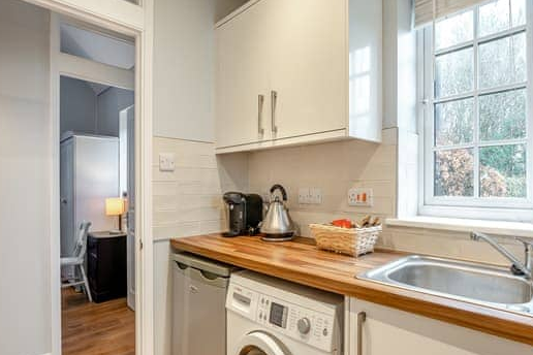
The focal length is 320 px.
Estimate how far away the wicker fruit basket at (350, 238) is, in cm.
143.0
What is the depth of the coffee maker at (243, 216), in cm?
196.0
